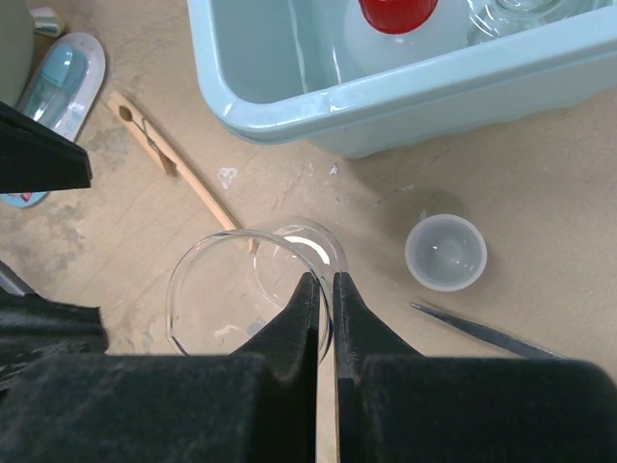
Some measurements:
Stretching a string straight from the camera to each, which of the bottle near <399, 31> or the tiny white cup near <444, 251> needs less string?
the bottle
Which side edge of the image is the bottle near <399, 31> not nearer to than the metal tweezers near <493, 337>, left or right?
right
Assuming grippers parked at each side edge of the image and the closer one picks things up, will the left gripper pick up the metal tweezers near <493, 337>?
no
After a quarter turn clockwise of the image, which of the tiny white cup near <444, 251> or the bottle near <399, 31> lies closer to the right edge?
the bottle
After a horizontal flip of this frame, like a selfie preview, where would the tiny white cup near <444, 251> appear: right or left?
left
